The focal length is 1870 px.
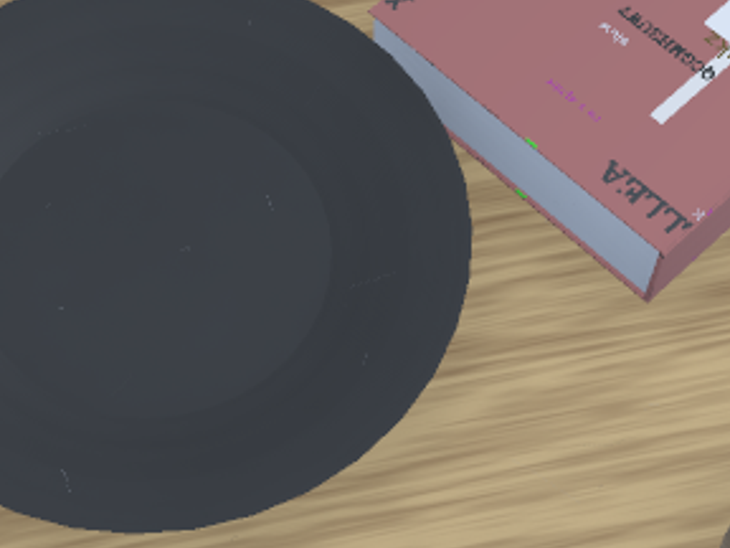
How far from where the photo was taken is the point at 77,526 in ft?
1.927

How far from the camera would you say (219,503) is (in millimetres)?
595

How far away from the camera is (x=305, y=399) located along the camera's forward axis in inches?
24.54

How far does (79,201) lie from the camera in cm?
66.3

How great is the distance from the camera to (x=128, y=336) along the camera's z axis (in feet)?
2.095

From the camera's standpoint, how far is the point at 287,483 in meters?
0.598

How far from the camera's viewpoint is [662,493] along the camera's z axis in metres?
0.623

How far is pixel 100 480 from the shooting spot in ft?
1.976
